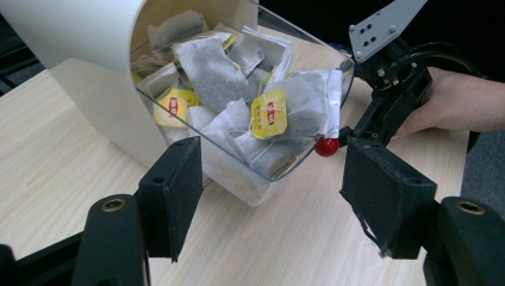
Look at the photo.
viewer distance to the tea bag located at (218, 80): 18.7 cm.
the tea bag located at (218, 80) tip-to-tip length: 5.2 cm.
